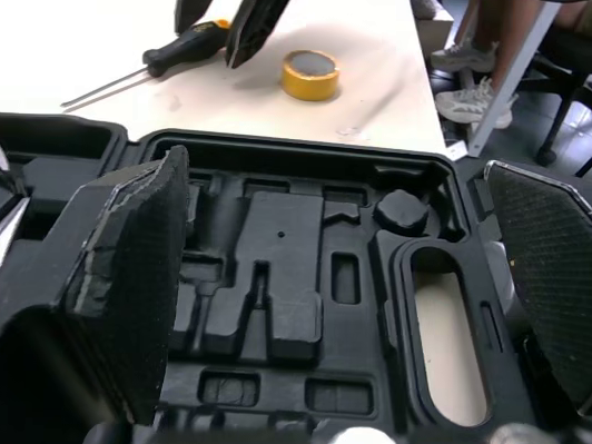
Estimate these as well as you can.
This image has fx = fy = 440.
### Can the hand, opened 3 cm, get around the yellow roll near (308, 79)? Reply YES or NO.
NO

### Distance of the screwdriver near (200, 42) relative to the yellow roll near (308, 79)?
about 10.1 cm

### I want to know how far the yellow roll near (308, 79) is from the camera.
about 35.9 cm

